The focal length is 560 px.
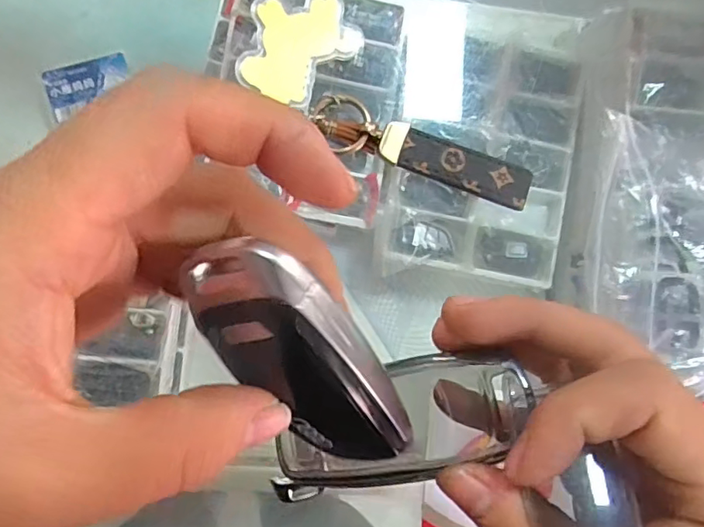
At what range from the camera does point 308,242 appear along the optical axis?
0.126 meters

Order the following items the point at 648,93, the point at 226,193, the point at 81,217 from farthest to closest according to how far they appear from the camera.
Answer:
the point at 648,93, the point at 226,193, the point at 81,217

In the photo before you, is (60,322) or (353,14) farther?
(353,14)

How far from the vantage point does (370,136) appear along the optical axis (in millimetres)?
284

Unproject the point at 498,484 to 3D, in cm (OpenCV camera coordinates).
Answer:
(3.8, 5.8, 14.5)

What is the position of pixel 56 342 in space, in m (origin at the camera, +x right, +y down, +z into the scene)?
(-0.050, 0.013, 0.093)

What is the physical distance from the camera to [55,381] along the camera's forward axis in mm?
95

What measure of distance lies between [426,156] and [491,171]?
35mm

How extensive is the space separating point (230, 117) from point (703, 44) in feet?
1.835

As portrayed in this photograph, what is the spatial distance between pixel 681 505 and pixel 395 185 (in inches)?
16.75

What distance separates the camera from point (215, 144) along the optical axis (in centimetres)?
9.9

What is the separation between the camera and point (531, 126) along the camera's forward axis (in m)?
0.555

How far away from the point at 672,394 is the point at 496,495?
0.165 feet

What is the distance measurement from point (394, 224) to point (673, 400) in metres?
0.403

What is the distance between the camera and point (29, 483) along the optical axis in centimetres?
9.0

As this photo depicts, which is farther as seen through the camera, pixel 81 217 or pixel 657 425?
pixel 657 425

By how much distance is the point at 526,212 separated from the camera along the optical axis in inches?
20.96

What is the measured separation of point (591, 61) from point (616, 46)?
30 millimetres

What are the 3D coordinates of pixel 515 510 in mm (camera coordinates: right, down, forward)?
(42, 64, 143)

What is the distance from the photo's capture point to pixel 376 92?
566 millimetres

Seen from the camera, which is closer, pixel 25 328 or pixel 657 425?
pixel 25 328

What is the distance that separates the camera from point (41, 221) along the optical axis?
0.085m

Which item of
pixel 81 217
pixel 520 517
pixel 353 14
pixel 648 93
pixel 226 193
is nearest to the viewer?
pixel 81 217
